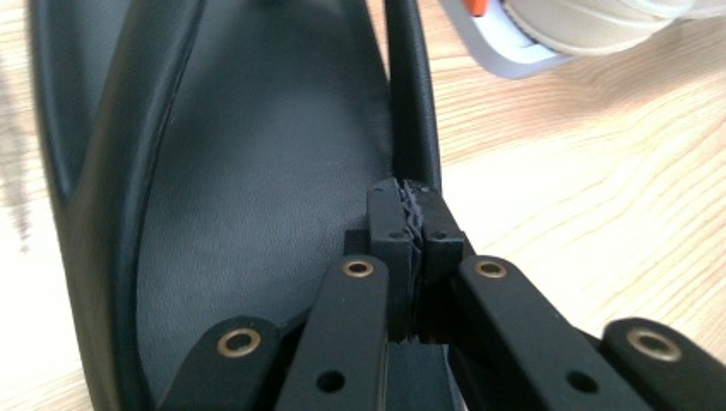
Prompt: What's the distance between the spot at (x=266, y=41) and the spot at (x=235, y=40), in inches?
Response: 0.5

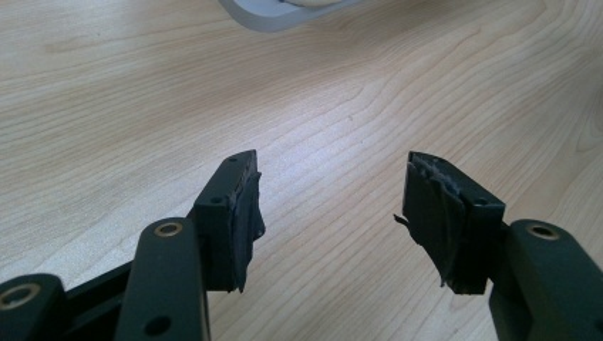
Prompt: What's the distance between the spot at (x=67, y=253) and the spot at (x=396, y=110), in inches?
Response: 7.5

